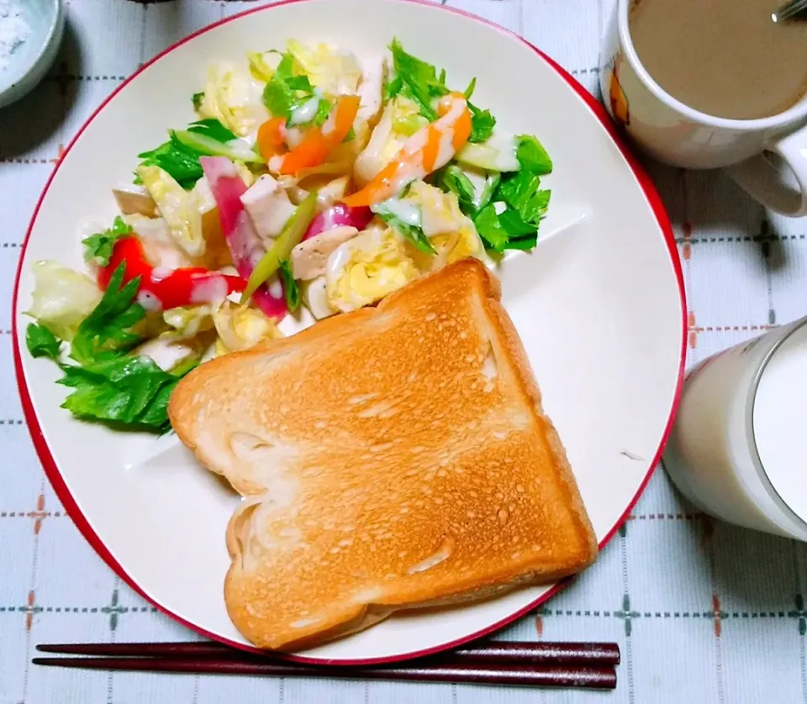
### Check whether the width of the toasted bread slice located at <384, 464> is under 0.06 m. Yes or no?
No.

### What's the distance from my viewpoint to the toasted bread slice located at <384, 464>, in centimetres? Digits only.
42.3

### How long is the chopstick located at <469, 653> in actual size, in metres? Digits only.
0.220

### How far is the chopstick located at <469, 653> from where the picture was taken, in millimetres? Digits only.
431

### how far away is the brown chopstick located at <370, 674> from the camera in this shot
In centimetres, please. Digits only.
43.1

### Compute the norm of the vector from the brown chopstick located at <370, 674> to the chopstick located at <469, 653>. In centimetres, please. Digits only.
3.8

